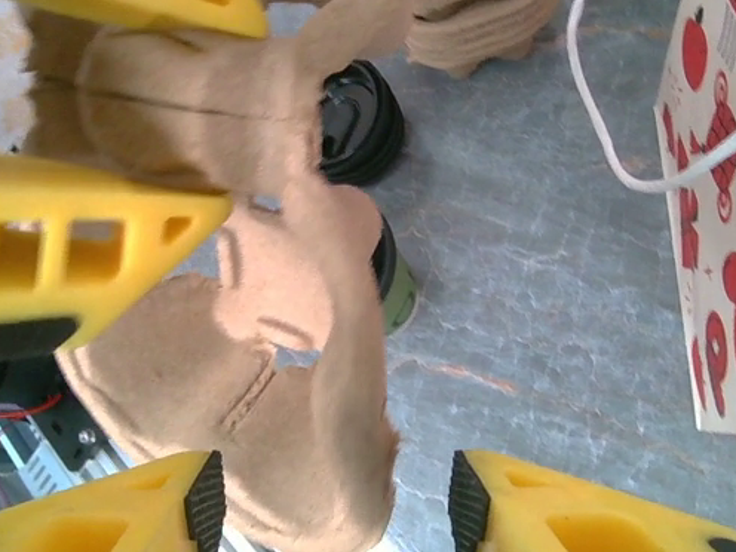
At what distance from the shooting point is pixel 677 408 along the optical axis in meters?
0.353

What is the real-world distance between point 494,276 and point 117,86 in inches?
13.27

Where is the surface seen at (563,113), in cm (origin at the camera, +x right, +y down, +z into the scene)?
(13.9, -11.6, 41.8)

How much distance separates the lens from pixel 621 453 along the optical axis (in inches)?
14.08

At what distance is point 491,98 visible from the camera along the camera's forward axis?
1.441 feet

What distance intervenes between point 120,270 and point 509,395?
33.2 cm

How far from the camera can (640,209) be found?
0.385 meters

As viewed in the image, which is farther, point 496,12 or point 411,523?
point 411,523

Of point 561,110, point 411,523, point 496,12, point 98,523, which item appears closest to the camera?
point 98,523

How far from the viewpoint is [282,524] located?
13.8cm

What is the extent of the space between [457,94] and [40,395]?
43.7cm

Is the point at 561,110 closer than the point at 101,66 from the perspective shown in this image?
No

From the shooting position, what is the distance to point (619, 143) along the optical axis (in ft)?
1.312

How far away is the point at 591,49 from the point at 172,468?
1.422 ft

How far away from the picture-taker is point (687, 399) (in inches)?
13.86

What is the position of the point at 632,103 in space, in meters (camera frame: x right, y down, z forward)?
(0.181, -0.119, 0.403)

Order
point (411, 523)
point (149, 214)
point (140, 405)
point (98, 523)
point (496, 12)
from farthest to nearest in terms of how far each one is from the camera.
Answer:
point (411, 523), point (496, 12), point (140, 405), point (149, 214), point (98, 523)

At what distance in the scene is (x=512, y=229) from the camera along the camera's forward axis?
1.349ft

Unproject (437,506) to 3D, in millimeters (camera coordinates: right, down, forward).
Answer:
(45, 151, 386)

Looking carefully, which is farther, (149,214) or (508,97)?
(508,97)

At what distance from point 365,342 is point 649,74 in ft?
1.284

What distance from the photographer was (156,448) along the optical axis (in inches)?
6.12

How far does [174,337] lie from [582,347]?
0.946ft
